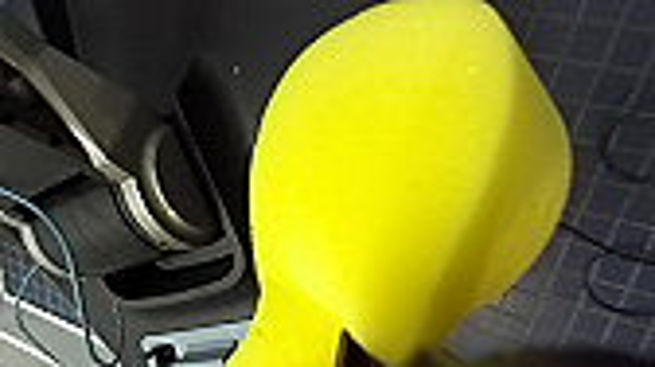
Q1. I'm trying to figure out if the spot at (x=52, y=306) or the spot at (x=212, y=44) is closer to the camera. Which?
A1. spot at (x=212, y=44)

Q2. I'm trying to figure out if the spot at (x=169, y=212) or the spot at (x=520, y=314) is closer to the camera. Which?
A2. spot at (x=169, y=212)

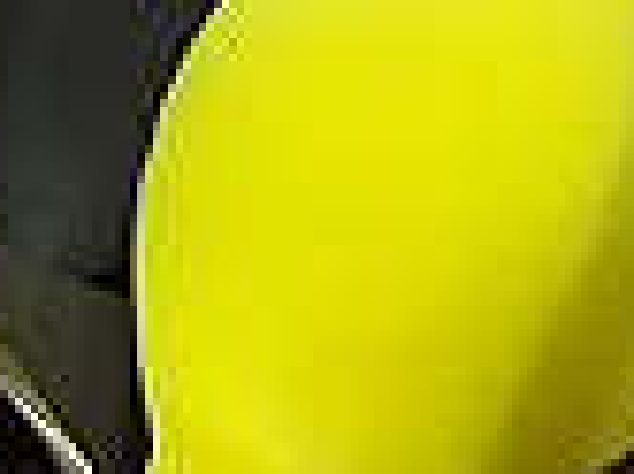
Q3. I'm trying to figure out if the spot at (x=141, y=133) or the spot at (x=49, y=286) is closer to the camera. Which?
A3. spot at (x=49, y=286)

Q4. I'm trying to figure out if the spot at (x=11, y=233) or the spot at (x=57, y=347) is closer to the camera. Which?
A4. spot at (x=57, y=347)

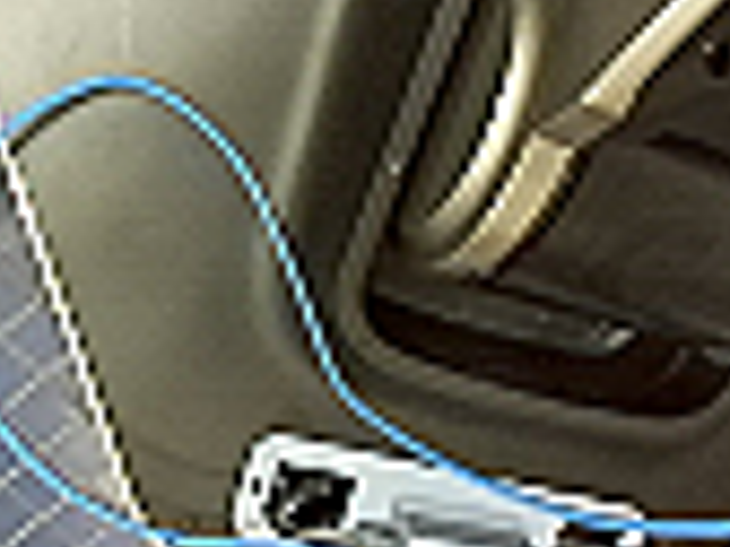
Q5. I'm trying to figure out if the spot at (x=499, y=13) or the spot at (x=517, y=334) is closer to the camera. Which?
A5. spot at (x=499, y=13)

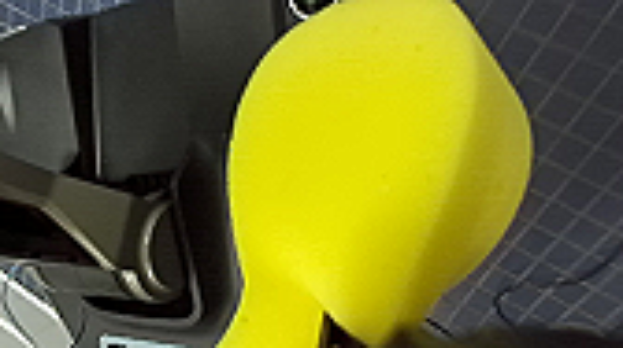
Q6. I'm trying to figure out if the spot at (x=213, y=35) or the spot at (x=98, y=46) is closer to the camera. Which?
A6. spot at (x=213, y=35)

